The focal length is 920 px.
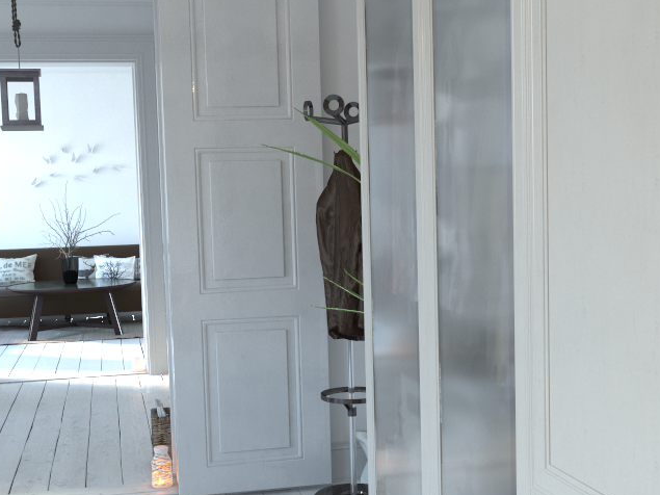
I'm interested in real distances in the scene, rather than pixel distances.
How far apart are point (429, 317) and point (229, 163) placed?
6.83 ft

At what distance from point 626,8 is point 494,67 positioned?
270 cm

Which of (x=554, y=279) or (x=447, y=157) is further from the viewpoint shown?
(x=447, y=157)

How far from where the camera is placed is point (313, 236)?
3.94 m

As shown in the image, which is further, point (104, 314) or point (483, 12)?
point (104, 314)

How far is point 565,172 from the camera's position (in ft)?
4.43

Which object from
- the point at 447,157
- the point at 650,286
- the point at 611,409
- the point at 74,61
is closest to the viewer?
the point at 650,286

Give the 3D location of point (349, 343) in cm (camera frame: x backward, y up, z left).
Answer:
(-373, -39, -8)

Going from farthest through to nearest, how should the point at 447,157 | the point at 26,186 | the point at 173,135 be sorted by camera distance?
the point at 26,186
the point at 447,157
the point at 173,135

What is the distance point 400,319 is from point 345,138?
111cm

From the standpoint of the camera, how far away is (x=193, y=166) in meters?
3.81

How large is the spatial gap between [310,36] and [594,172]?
278 centimetres

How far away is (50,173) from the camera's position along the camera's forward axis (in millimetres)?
10449

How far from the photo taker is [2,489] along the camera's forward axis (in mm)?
4084

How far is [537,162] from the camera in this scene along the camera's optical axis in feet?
4.69

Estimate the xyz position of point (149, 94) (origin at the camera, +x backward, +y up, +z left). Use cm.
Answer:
(-675, 112, 133)

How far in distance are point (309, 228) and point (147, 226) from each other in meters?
3.12

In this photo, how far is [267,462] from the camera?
3935 mm

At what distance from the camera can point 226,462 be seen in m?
3.89

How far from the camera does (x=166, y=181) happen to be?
3.78 metres

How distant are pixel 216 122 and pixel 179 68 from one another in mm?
265

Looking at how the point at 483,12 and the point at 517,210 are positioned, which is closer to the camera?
the point at 517,210

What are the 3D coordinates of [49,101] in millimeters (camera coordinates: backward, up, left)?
(-10418, 1662, 3194)
